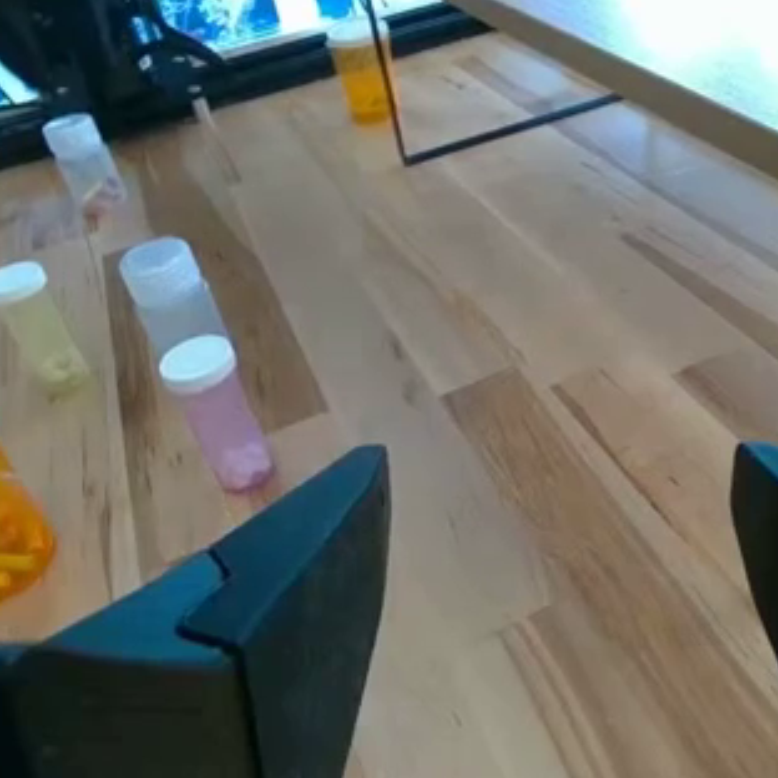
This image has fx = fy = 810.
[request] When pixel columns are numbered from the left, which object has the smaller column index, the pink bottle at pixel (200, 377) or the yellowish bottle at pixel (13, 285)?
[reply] the yellowish bottle
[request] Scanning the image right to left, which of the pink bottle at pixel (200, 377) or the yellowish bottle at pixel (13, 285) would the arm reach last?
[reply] the yellowish bottle
